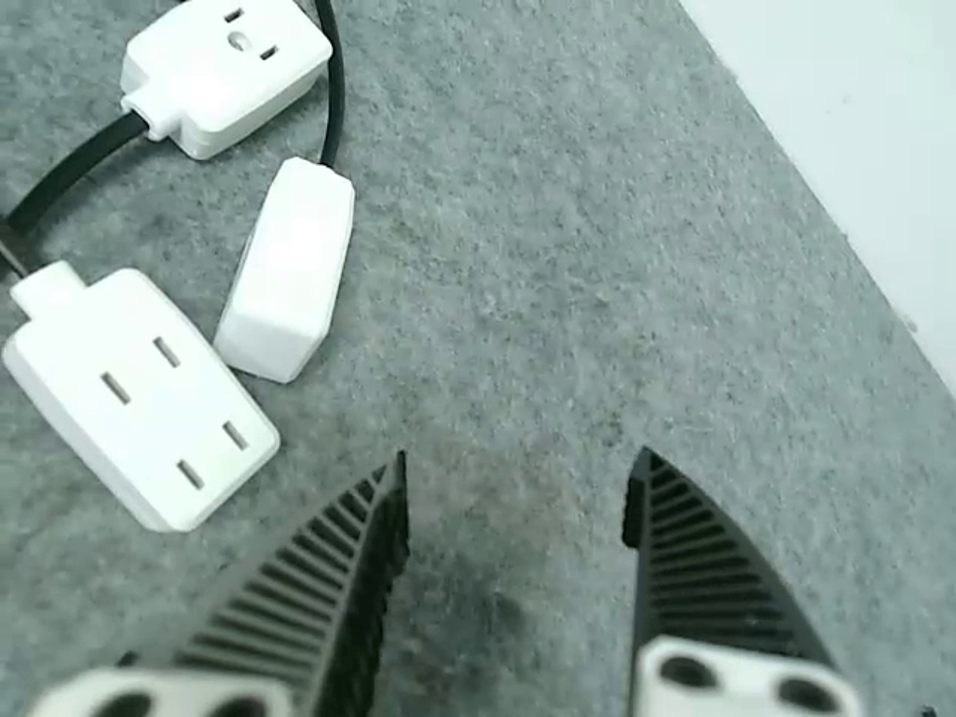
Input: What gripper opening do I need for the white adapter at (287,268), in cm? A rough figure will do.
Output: 2 cm
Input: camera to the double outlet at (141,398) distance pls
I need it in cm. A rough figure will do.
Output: 13 cm
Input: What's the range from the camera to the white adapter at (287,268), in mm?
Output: 151 mm
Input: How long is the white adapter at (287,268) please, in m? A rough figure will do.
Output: 0.05 m
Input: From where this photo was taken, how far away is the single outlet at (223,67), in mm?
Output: 170 mm
